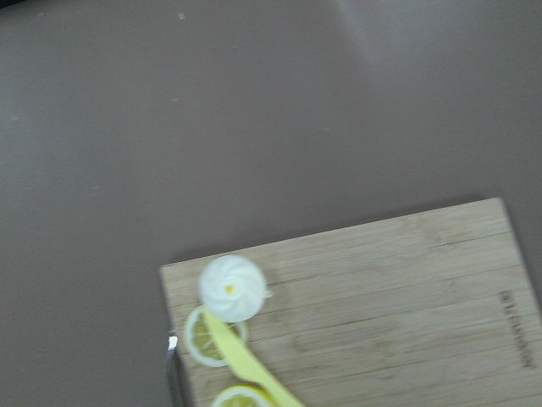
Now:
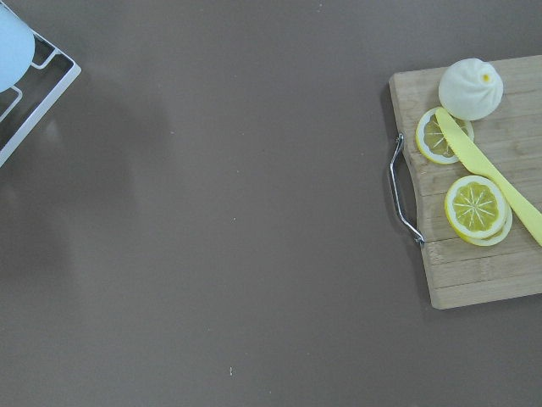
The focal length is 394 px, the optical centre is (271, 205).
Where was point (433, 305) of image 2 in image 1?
out of view
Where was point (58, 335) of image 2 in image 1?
out of view
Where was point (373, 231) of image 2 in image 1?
hidden
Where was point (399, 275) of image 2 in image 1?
out of view
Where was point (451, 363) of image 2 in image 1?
out of view
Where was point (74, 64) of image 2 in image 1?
out of view
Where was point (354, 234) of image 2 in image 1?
hidden
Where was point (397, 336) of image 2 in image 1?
out of view
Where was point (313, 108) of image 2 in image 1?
hidden
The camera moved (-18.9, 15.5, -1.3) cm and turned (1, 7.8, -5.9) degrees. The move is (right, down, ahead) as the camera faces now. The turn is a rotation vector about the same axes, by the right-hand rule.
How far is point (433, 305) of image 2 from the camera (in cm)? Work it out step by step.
Match in image 1: out of view, so can't triangulate
Depth by eye ≈ 37.5 cm
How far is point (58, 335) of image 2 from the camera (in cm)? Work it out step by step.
Match in image 1: out of view, so can't triangulate
Depth by eye ≈ 36.4 cm
